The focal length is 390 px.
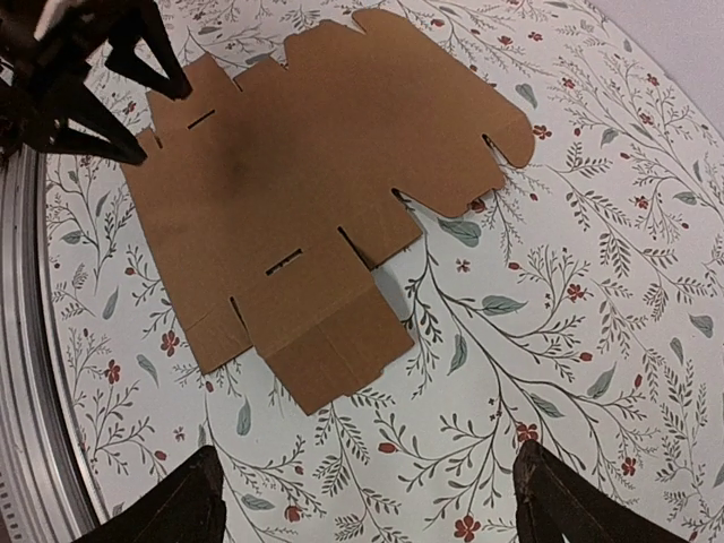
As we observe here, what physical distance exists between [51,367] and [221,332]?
0.197m

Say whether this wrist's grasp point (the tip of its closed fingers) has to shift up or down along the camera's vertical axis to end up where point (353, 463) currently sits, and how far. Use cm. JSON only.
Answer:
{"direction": "down", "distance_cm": 7.3}

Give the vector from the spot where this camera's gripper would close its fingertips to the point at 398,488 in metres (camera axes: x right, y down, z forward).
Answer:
(0.021, 0.089, 0.129)

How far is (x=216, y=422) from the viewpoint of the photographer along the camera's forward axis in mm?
245

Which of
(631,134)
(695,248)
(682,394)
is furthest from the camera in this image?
(631,134)

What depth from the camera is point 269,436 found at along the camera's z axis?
0.786 feet

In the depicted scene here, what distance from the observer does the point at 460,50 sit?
1.096 ft

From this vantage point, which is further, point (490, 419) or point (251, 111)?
point (251, 111)

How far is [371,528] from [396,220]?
0.710 ft

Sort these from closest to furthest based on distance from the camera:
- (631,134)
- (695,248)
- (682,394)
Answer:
(682,394) → (695,248) → (631,134)

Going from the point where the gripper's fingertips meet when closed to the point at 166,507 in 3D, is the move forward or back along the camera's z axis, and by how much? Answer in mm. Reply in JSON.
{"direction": "back", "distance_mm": 31}

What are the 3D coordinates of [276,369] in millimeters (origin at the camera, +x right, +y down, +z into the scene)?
(-58, 66, 248)

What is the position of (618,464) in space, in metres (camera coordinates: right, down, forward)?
(0.181, 0.139, 0.210)

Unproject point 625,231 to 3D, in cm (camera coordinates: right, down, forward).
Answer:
(21.1, -3.1, 26.2)

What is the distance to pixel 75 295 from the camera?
28.6 cm

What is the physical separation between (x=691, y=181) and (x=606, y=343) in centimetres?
19.8

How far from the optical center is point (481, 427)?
0.231 m

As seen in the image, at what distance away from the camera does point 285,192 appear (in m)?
0.295

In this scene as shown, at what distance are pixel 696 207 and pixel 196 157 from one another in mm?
464

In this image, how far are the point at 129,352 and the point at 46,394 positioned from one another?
0.393 feet

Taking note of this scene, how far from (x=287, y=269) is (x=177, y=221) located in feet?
0.370

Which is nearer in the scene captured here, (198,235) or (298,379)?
(298,379)

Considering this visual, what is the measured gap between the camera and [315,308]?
0.858ft

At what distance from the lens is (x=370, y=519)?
21.7 cm

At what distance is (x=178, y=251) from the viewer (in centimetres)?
28.8

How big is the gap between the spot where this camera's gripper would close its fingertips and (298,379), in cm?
16.1
